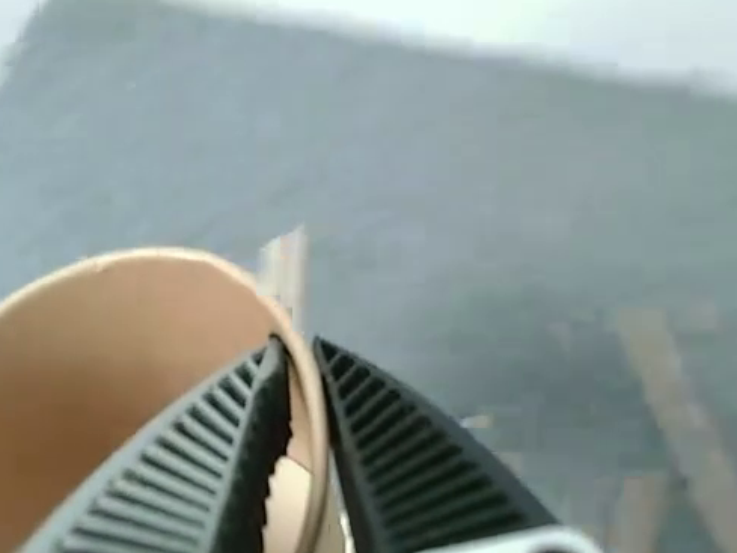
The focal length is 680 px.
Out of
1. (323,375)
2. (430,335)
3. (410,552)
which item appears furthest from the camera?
(430,335)

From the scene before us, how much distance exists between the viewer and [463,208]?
1.379ft

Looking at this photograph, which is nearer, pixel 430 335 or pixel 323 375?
pixel 323 375

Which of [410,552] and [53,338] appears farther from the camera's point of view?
[53,338]

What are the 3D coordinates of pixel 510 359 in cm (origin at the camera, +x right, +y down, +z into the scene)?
(7.8, 4.6, 38.5)

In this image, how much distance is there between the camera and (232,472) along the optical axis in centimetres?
9.4

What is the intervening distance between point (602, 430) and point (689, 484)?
0.161 ft

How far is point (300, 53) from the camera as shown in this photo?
0.50 meters

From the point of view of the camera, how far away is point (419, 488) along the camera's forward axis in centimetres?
9.2

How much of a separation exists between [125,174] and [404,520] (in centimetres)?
43.0

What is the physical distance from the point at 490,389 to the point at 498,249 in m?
0.08

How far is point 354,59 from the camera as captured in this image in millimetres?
494

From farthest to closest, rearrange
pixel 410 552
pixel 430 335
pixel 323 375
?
1. pixel 430 335
2. pixel 323 375
3. pixel 410 552

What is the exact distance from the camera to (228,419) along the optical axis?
4.23 inches

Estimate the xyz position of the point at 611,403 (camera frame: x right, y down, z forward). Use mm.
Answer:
(131, 68, 379)

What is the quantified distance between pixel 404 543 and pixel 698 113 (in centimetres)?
44.3

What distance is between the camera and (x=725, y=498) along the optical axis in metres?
0.36

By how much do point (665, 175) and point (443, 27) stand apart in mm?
204

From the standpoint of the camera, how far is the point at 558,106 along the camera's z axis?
1.507ft

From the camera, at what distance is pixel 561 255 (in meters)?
0.41

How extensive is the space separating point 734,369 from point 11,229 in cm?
45.5

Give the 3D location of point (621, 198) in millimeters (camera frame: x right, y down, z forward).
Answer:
(154, -48, 425)

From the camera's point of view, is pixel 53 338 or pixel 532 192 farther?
pixel 532 192
